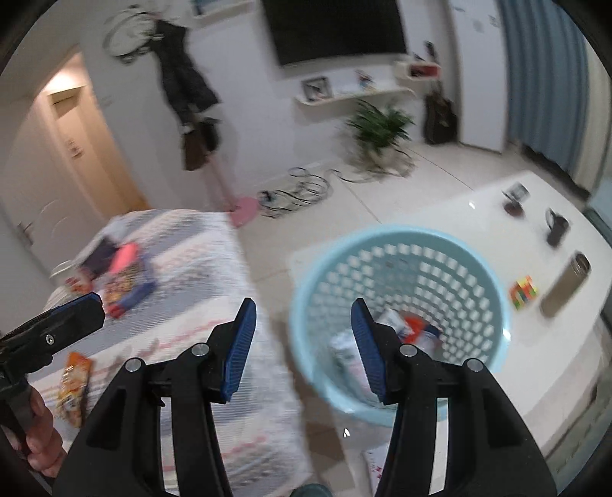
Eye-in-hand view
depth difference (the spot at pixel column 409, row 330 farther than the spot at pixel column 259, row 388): 0.20 m.
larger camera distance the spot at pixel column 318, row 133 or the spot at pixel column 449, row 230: The spot at pixel column 318, row 133.
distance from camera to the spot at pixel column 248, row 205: 1.68 m.
